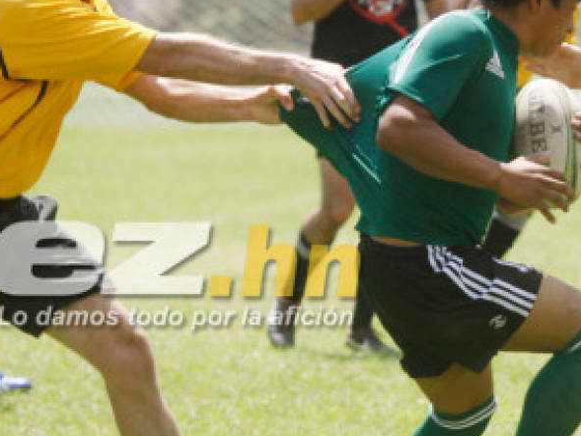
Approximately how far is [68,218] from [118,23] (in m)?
15.8

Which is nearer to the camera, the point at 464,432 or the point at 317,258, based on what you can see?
the point at 464,432

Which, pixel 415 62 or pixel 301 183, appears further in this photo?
pixel 301 183

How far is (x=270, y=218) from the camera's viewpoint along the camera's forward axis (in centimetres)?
2464

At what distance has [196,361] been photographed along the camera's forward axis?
1506cm

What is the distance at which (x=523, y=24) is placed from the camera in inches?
338

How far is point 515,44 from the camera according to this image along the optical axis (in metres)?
8.66

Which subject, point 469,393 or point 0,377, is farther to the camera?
point 0,377

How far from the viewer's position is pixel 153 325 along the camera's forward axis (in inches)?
666

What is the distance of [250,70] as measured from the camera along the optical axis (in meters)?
8.64

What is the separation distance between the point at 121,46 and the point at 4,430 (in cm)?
408

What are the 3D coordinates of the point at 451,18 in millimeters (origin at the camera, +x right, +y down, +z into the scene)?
(472, -586, 8397)

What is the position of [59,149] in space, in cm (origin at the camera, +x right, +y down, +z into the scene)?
(-267, -79, 3321)

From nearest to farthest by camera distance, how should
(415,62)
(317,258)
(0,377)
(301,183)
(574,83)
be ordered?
(415,62) → (574,83) → (0,377) → (317,258) → (301,183)

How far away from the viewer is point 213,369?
14.7 metres

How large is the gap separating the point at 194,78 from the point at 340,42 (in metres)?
7.76

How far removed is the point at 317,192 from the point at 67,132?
363 inches

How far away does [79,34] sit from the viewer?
8.72 metres

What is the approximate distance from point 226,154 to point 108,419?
20.4 m

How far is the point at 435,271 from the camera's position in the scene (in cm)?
852

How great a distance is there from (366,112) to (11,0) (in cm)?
114

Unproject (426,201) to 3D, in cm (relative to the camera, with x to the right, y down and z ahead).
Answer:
(41, -5, 863)

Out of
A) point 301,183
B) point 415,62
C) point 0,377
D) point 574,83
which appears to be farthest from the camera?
point 301,183
